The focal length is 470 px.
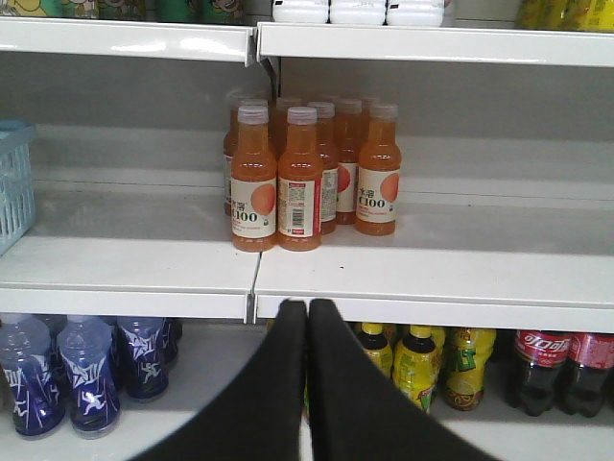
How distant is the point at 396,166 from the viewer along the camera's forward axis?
703 millimetres

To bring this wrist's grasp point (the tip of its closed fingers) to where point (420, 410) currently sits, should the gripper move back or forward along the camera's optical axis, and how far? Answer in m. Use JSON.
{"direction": "back", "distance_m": 0.048}

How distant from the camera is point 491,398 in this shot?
2.714 ft

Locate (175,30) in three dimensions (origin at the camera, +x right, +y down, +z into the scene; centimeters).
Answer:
(-12.3, -17.7, 45.2)

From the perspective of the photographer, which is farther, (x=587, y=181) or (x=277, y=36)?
(x=587, y=181)

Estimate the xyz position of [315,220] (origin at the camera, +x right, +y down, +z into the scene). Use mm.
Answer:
(14, 5, 665)

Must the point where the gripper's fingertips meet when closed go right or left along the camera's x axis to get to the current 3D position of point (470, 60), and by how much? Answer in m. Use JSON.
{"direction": "right", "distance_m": 0.156}

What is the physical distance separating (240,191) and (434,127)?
394mm

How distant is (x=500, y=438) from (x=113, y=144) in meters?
0.81

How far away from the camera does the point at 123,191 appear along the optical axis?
87.4 cm

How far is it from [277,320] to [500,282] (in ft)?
1.87

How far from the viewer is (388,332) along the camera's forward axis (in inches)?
27.65

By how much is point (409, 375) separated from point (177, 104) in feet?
1.91

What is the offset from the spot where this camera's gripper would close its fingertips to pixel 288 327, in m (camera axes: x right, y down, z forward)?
(-0.004, -0.007, -0.021)

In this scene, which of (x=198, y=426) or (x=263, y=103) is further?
(x=263, y=103)

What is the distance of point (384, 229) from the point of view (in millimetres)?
733

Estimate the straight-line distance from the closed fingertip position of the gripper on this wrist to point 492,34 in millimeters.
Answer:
421

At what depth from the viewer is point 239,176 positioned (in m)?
0.63

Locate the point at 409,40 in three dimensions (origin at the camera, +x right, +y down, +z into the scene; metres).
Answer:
(0.099, -0.167, 0.452)

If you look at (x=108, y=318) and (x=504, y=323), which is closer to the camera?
(x=504, y=323)

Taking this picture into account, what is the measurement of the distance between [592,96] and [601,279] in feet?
1.17

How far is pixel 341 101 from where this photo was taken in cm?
73.1

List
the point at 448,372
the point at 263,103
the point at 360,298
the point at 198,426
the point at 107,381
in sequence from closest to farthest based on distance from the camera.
the point at 198,426, the point at 360,298, the point at 263,103, the point at 107,381, the point at 448,372

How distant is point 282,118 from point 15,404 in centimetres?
56.9

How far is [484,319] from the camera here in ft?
1.87

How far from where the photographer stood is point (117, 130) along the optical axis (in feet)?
2.77

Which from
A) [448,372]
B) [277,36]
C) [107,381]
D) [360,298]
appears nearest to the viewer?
[277,36]
